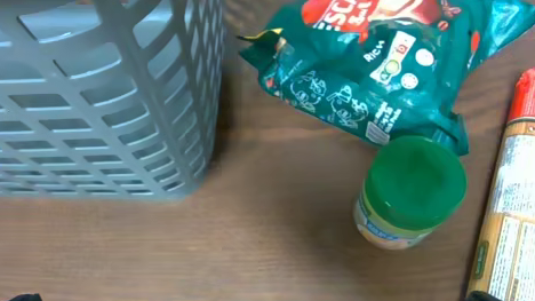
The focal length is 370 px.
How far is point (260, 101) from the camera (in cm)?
39.8
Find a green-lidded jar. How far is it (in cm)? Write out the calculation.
Pixel: (414, 187)
Opposite edges: (368, 175), (450, 215)
Apparent size = sqrt((450 - 368)^2 + (215 - 175)^2) = 91 px
Actual size ≈ 6.0 cm
Distance from the camera = focal length * actual size / apparent size = 370 * 6.0 / 91 = 24.4 cm
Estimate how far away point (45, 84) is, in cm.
16.3
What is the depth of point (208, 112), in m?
0.289
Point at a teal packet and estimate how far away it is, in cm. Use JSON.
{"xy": [366, 53], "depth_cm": 31.7}
